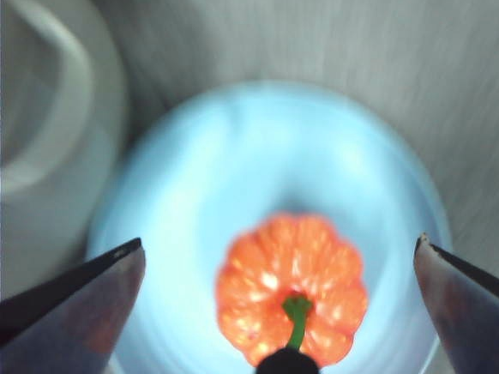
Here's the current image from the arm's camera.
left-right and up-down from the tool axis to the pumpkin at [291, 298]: Right 0.5 cm; down 4.7 cm.
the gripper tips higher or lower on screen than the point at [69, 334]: Higher.
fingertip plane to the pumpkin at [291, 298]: 3.1 cm.
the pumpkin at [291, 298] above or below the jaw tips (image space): Below.
